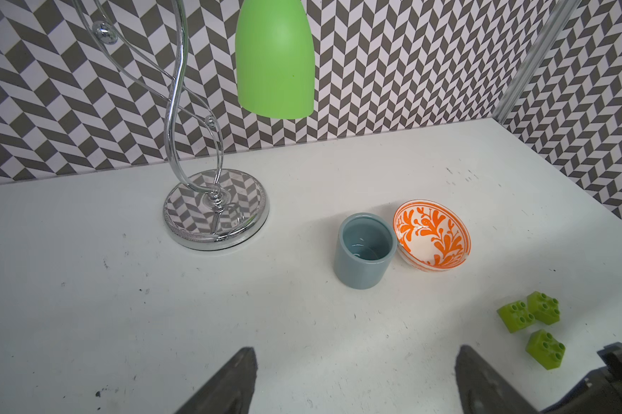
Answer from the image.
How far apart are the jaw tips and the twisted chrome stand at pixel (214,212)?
331 millimeters.

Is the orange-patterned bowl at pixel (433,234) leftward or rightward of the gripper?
Right.

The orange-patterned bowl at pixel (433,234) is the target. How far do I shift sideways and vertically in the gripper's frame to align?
Right by 144 millimeters, then down by 110 millimeters.

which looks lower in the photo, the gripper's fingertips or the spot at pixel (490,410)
The spot at pixel (490,410).

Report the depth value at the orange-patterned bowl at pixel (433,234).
388 millimeters.

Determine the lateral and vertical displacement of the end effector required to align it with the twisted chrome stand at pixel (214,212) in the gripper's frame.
Left by 194 millimeters, then down by 67 millimeters.

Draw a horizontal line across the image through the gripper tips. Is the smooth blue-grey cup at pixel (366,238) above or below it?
Above.

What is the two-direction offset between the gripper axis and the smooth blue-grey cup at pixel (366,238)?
Right by 33 millimeters, then down by 95 millimeters.

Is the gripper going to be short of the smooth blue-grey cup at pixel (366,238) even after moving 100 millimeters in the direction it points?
Yes.

